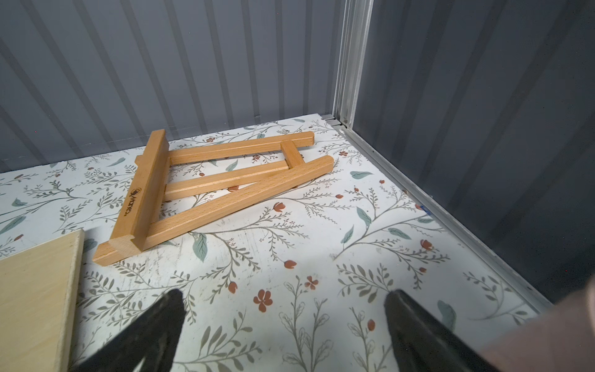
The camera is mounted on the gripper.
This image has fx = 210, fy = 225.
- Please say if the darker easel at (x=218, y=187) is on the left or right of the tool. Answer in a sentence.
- I'm going with left.
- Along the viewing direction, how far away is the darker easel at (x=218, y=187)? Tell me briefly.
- Roughly 0.288 m from the viewpoint.
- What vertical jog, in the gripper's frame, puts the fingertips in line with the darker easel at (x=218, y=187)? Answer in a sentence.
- Shift 0.047 m down.
